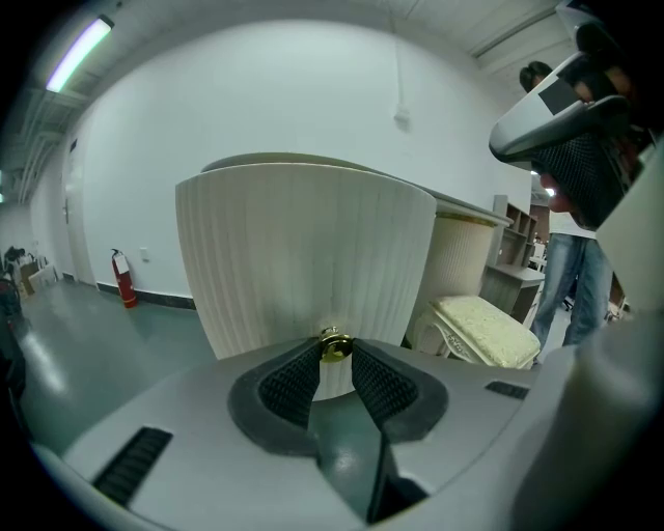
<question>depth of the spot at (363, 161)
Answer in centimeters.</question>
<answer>75.2cm, roughly.</answer>
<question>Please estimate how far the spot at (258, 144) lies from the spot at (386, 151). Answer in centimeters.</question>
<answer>69.1cm or so.</answer>
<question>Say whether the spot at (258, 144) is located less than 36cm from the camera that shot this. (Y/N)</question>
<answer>N</answer>
